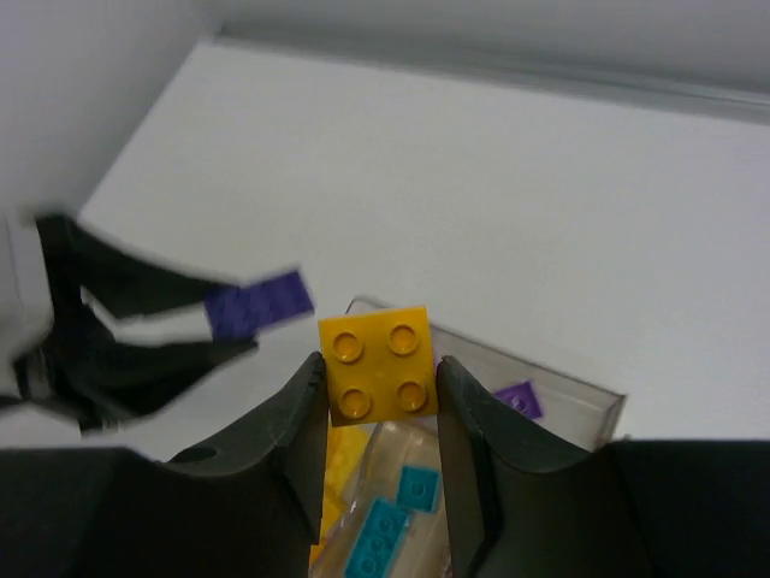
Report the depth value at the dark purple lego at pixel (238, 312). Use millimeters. 290
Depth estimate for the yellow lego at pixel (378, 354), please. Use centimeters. 13.4
